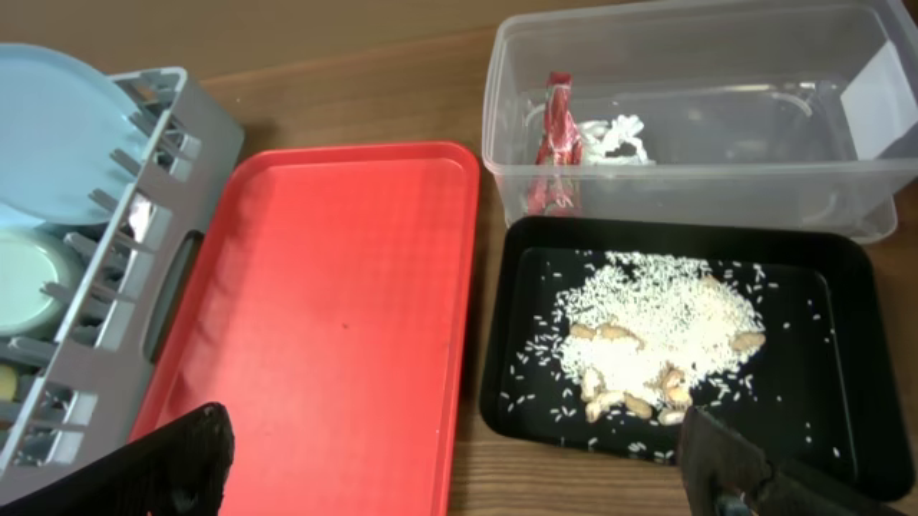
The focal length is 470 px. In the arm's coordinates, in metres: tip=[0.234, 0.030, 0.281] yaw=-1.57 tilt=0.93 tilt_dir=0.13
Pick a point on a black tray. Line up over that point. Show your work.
Black tray: at (842, 386)
Spot straight below the gripper: (523, 483)
Offset right in the image ≈ 0.234 m
Offset up in the image ≈ 0.063 m
Image right, in the arm's axes = (cos(yaw), sin(yaw)) = (cos(-1.57), sin(-1.57)) = (0.001, -1.000)
Image up, in the arm's axes = (-sin(yaw), cos(yaw)) = (1.000, 0.001)
Move = offset right × image right + offset up × image up = 0.234 × (0.001, -1.000) + 0.063 × (1.000, 0.001) = (0.063, -0.234) m
New position = tip + move = (0.234, 0.030) + (0.063, -0.234) = (0.297, -0.204) m
Distance to move = √(0.063² + (-0.234)²) = 0.242 m
Already lined up (within 0.02 m)? 0.242 ≥ 0.02, so no
